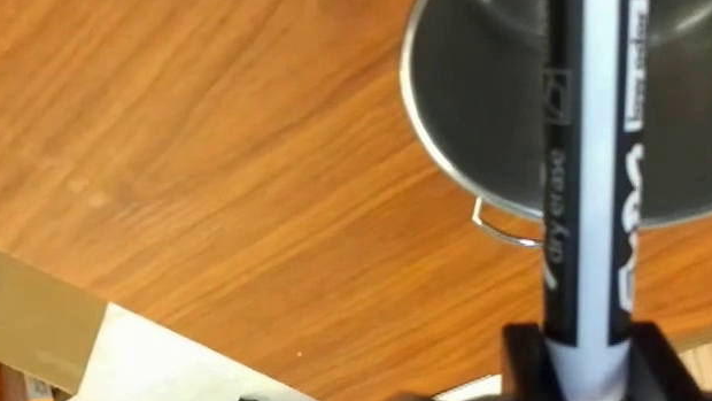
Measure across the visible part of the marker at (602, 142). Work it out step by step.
Actual size ≈ 1.6 cm
Edges: (545, 142), (642, 143)
Apparent size = √((642 - 545)² + (143 - 142)²) = 97 px
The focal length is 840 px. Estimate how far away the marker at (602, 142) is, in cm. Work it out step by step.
Depth = focal length × actual size / apparent size = 840 × 1.6 / 97 = 13.9 cm
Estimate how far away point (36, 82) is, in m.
0.282
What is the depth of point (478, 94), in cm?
22.4
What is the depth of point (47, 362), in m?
1.515
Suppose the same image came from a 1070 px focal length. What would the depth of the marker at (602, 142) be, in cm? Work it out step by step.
Depth = focal length × actual size / apparent size = 1070 × 1.6 / 97 = 17.6 cm
